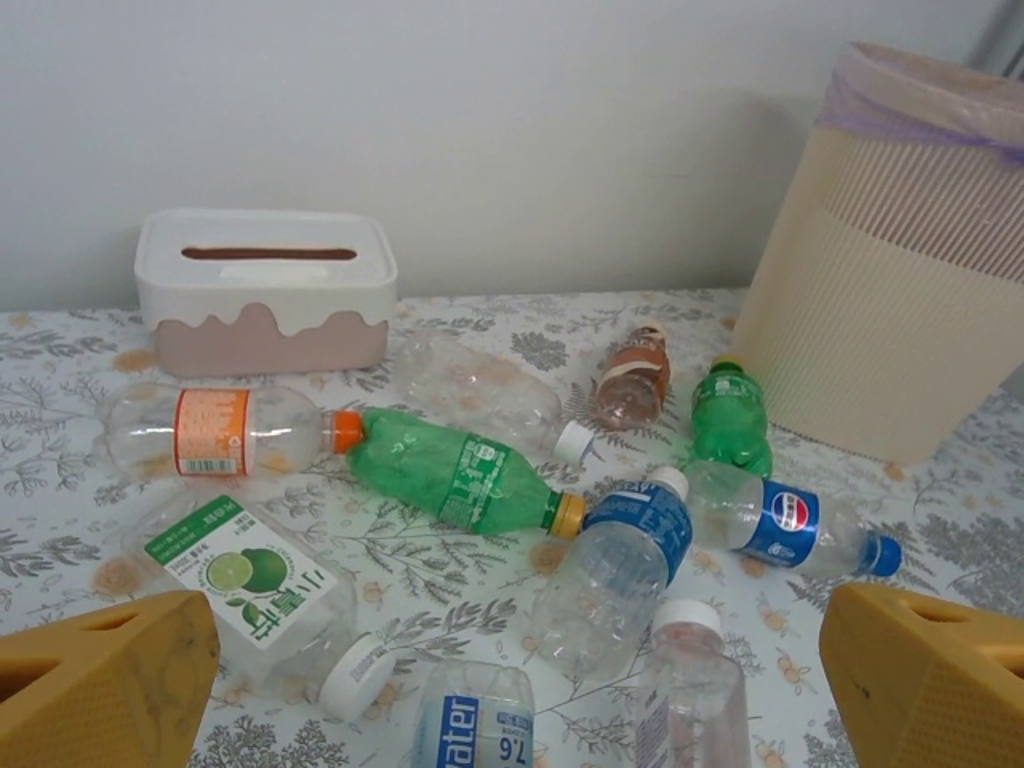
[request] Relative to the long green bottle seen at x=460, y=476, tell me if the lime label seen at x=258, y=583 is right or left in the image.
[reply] Left.
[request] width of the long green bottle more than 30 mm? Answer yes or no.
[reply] Yes.
